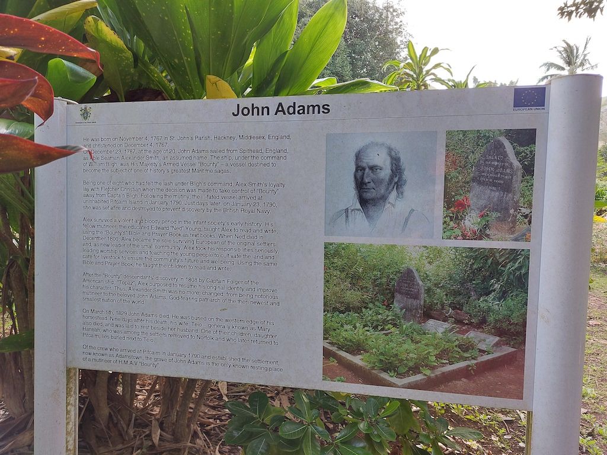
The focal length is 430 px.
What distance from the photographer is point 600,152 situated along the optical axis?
14.5 meters

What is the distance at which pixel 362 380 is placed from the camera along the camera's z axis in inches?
36.7

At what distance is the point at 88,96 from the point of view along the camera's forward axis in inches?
50.8

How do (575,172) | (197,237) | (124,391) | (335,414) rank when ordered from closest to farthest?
1. (575,172)
2. (197,237)
3. (335,414)
4. (124,391)

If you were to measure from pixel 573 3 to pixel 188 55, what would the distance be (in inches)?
146

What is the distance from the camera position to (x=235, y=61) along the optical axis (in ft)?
3.82

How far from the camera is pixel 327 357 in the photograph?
3.09 ft

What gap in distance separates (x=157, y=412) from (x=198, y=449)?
0.23m

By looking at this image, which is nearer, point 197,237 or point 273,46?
point 197,237

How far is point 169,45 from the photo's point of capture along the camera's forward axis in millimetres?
1071

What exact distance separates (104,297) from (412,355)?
2.37 feet

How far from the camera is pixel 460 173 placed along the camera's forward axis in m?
0.86

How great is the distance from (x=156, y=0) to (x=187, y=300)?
27.1 inches

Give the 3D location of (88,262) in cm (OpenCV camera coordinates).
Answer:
(-52, 8, 103)

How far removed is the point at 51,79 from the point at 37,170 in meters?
0.22

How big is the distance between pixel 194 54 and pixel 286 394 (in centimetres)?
139

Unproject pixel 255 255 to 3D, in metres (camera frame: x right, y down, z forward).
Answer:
(-0.11, 0.06, 0.95)

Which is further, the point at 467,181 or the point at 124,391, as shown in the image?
the point at 124,391

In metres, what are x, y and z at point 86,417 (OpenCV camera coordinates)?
(-0.70, 0.61, 1.38)

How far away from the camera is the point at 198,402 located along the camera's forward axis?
4.51 feet

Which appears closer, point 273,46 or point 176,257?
point 176,257

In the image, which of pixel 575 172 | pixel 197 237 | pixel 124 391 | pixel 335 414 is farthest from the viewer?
pixel 124 391

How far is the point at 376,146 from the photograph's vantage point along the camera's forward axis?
0.90 meters
